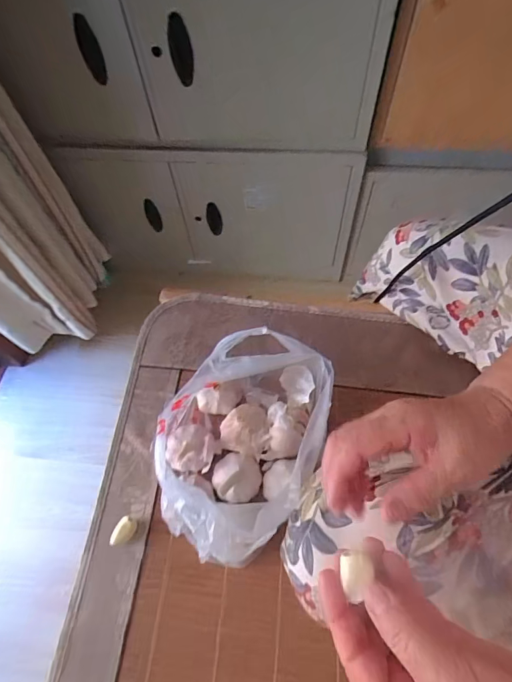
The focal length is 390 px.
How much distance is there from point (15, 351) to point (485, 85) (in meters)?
1.179

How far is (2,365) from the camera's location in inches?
42.23

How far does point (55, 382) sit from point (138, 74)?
0.756 metres

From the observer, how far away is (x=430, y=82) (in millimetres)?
712

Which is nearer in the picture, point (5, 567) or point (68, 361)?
point (5, 567)

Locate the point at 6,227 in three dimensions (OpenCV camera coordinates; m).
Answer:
(-0.455, -0.207, 0.714)

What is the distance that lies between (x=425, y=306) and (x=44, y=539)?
36.91 inches

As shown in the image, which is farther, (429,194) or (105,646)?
(429,194)

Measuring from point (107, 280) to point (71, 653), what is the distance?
0.905m

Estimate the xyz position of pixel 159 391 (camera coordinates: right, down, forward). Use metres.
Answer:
(-0.126, 0.065, 0.510)

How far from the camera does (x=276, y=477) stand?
439 mm

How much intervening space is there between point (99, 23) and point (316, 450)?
26.91 inches

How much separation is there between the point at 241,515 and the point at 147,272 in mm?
894

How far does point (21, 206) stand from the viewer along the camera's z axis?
0.758 meters

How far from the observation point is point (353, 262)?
3.688ft

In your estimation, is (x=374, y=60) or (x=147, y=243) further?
(x=147, y=243)

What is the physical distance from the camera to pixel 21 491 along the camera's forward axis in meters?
0.948

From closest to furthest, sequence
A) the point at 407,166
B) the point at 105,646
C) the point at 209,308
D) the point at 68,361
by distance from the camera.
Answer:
the point at 105,646
the point at 209,308
the point at 407,166
the point at 68,361

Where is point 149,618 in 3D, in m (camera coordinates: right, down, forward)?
(-0.109, 0.283, 0.400)

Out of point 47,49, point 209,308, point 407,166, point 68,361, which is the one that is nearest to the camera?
point 209,308

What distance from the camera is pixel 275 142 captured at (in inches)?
31.57

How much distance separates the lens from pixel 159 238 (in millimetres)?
1054

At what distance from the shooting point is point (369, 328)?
1.823ft
